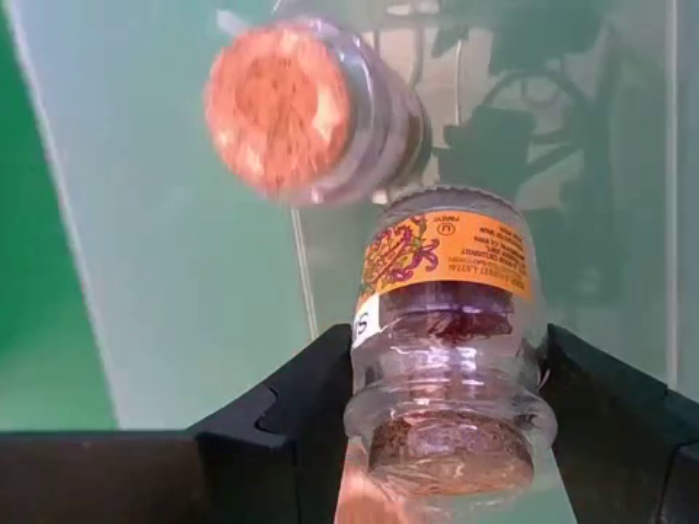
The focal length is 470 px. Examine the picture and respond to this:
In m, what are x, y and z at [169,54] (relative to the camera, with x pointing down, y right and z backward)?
(-0.069, -0.060, -0.163)

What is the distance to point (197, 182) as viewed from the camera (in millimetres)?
170

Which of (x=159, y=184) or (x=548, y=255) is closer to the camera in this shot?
(x=548, y=255)

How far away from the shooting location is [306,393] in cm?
7.2

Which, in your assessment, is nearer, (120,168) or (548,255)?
(548,255)

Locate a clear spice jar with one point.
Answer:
[444,342]

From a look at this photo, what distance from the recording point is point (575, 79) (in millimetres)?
133

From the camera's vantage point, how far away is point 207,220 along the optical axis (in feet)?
0.565

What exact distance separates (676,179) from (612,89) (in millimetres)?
33

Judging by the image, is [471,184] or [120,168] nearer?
[471,184]

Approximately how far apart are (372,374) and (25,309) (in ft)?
0.583

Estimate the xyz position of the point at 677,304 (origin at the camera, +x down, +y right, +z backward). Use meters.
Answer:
(0.014, 0.103, -0.139)

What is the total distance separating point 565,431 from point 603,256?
0.079 metres

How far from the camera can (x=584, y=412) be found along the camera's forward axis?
0.075m

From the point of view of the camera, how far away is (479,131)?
14.2cm

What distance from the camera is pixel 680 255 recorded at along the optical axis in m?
0.136

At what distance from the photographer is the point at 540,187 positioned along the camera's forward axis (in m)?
0.142

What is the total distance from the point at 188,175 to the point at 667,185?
0.512 ft
